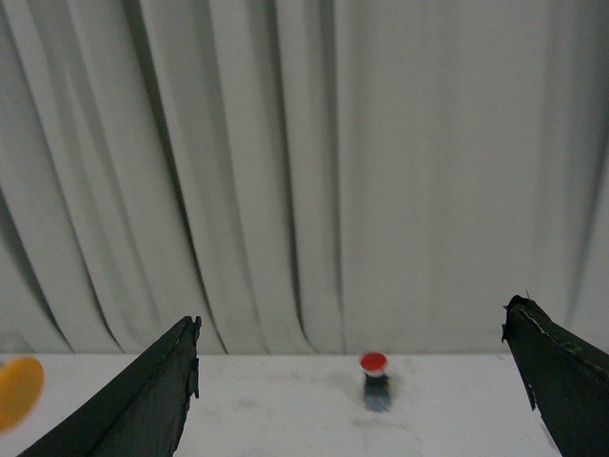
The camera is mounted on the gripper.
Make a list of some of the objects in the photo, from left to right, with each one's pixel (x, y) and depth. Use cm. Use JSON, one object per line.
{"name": "white curtain", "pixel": [287, 176], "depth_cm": 55.5}
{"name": "small jar with red lid", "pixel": [377, 392], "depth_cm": 52.6}

